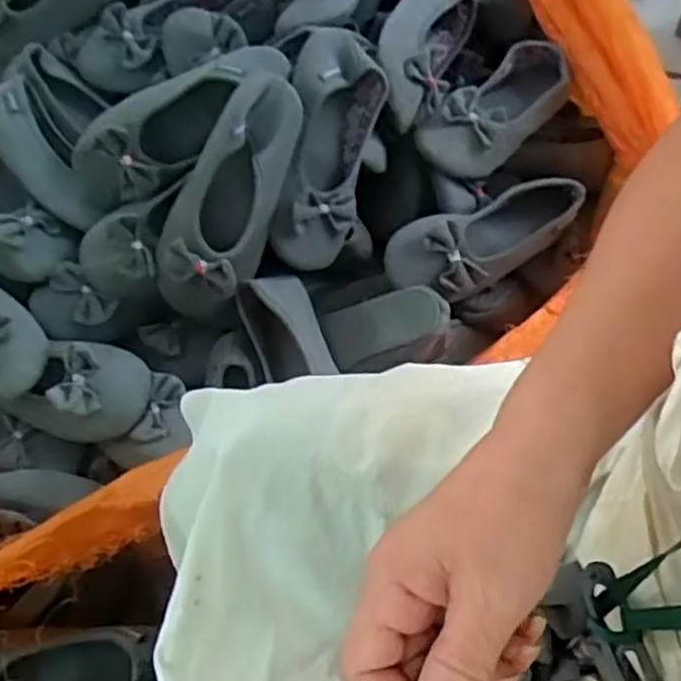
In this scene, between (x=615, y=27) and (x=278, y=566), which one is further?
(x=615, y=27)

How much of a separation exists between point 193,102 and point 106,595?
51.3 centimetres

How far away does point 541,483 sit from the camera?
0.914 ft

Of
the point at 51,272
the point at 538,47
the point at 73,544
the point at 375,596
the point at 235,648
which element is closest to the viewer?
the point at 375,596

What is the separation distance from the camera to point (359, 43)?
0.856 m

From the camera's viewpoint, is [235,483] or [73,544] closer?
[235,483]

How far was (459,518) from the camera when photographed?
0.277 m

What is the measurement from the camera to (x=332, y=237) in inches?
31.31

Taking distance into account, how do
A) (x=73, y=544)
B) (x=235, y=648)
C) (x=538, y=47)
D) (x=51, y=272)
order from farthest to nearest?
1. (x=538, y=47)
2. (x=51, y=272)
3. (x=73, y=544)
4. (x=235, y=648)

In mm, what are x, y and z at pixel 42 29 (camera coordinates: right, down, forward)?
(-401, -418, 1031)

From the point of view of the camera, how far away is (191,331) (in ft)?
2.787

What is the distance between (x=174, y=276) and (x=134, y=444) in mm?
174

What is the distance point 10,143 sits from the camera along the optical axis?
0.871 m

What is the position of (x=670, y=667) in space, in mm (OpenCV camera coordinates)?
(146, 145, 326)

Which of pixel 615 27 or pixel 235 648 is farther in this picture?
pixel 615 27

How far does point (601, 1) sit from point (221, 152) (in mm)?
476

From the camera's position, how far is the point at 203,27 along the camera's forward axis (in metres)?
0.904

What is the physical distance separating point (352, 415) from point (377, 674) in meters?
0.194

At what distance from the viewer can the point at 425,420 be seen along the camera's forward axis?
45.1cm

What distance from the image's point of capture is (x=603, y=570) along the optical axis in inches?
14.24

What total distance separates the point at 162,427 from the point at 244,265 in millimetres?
185

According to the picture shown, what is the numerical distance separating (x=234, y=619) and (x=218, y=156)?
454 millimetres

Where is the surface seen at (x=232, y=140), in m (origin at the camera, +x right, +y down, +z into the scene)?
(-0.103, -0.190, 0.722)
